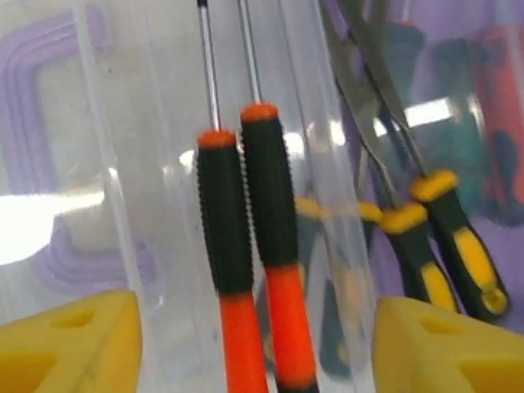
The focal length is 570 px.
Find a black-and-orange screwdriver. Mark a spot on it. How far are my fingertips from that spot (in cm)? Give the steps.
Where the fingertips would meet: at (258, 323), depth ≈ 9.4 cm
Black-and-orange screwdriver: at (223, 203), depth ≈ 15.6 cm
Ahead = object depth − fingertip depth = 15.6 − 9.4 = 6.2 cm
Right of the fingertips ≈ -0.9 cm
Down from the fingertips ≈ -1.0 cm
Total distance = √(ahead² + right² + down²) = √(6.2² + (-0.9)² + (-1.0)²) = 6.3 cm
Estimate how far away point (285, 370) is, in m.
0.157
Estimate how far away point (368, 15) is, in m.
0.213
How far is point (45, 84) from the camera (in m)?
0.261
